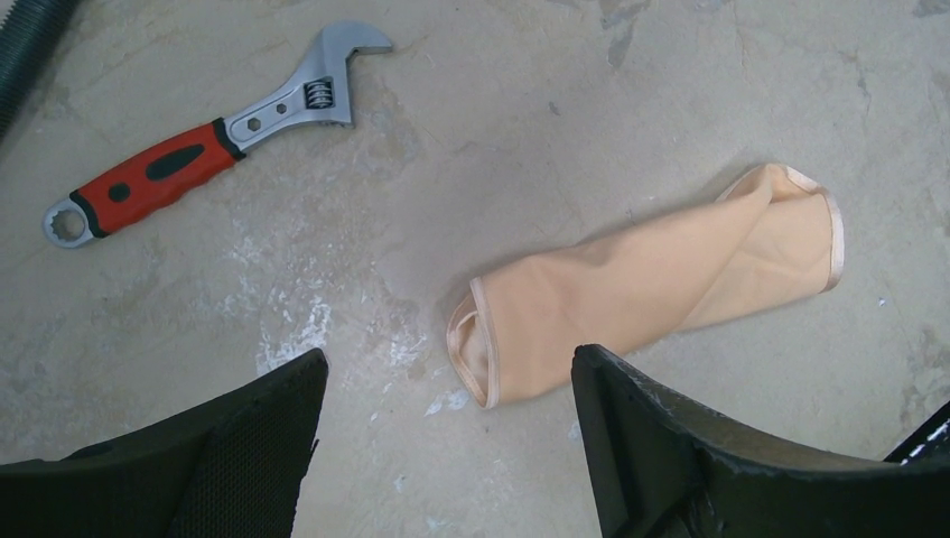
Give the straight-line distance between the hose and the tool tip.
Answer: 35.3 cm.
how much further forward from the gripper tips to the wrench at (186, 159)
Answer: 18.1 cm.
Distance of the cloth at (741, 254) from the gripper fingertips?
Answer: 25.8 cm.
